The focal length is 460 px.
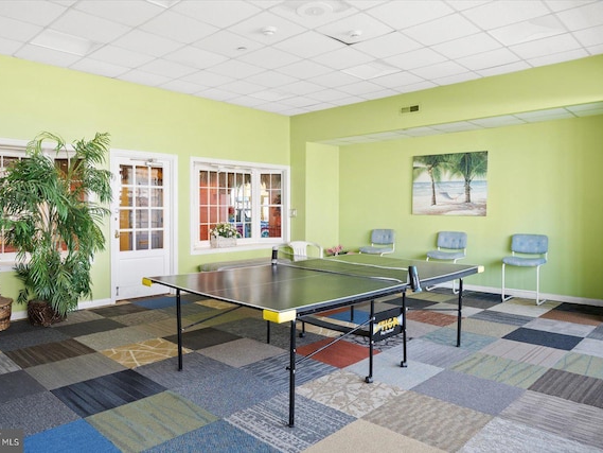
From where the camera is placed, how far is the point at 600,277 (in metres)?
6.22

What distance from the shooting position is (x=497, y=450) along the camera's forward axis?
259 cm

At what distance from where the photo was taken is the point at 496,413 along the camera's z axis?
10.00ft

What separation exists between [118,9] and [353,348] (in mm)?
3696

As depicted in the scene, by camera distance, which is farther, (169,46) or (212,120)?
(212,120)

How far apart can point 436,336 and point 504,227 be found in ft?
9.57

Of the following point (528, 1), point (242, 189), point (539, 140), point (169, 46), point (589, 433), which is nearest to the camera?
point (589, 433)

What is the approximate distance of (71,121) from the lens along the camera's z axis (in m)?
5.74

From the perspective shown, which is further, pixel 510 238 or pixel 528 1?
pixel 510 238

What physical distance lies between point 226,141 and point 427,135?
10.8 feet

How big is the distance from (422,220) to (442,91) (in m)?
2.18

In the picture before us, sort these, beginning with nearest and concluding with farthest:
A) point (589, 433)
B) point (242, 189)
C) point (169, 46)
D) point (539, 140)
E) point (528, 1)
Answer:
point (589, 433)
point (528, 1)
point (169, 46)
point (539, 140)
point (242, 189)

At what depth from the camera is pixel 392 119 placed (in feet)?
23.2

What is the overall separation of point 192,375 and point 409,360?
1856mm

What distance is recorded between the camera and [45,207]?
5.55 m

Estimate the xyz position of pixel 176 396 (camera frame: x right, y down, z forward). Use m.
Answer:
(-0.88, 1.20, 3.24)

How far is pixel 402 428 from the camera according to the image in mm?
2828

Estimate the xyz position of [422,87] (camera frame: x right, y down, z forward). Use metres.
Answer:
(1.70, -1.96, 6.56)

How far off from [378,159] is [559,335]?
171 inches

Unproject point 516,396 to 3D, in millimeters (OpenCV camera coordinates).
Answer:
(1529, 1207, 3325)

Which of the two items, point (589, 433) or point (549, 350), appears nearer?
point (589, 433)

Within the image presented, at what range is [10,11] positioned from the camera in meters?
4.00

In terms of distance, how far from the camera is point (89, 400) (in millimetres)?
3151
